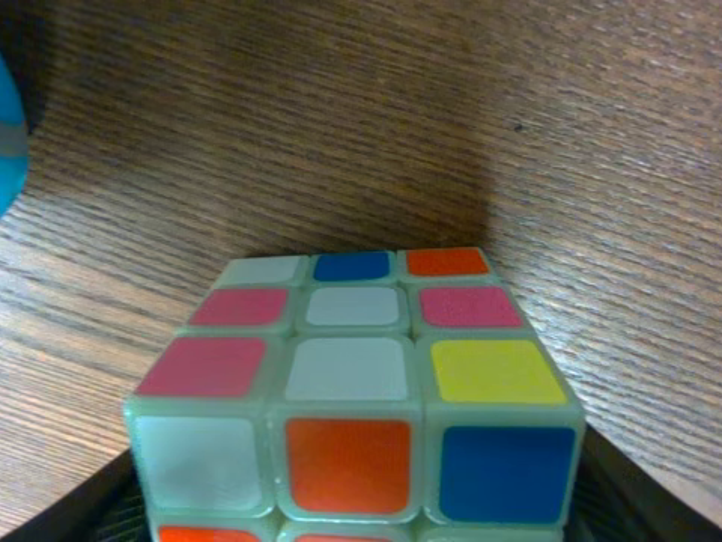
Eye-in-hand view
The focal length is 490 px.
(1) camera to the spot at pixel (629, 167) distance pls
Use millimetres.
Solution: approximately 102 mm
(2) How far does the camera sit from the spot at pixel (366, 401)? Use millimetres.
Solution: approximately 62 mm
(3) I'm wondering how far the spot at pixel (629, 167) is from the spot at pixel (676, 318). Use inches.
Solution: approximately 1.5 in
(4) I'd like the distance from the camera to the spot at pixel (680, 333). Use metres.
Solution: approximately 0.115 m
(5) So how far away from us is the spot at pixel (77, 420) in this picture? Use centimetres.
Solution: approximately 13.1 cm
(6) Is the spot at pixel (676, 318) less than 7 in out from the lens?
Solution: yes
